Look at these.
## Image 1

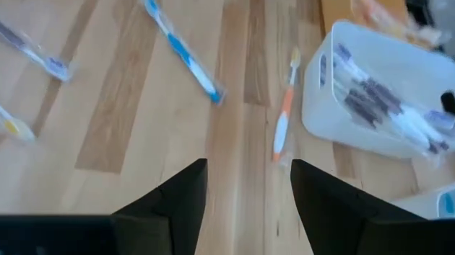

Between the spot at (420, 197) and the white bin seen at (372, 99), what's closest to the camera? The spot at (420, 197).
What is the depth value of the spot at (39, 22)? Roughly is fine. 30 centimeters.
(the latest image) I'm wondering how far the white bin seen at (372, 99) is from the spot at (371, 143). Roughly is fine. 6 centimeters.
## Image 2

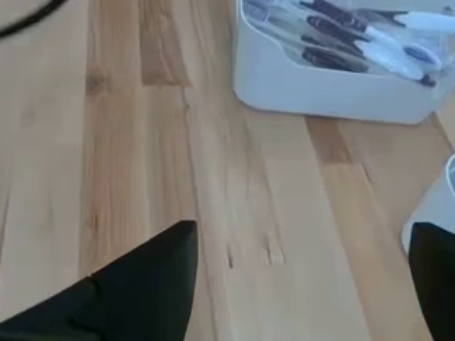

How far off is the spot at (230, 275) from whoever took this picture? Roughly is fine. 30 centimeters.
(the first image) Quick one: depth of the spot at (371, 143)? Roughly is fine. 31 centimeters.
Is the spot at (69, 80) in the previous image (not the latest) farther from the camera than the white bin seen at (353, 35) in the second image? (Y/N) N.
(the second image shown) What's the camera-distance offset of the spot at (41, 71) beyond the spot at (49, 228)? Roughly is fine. 7 centimeters.
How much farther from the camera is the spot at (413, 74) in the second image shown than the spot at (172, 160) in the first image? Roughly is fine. 7 centimeters.
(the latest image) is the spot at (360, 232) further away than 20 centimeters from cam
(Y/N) Y.
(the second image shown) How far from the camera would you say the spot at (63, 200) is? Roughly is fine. 31 centimeters.
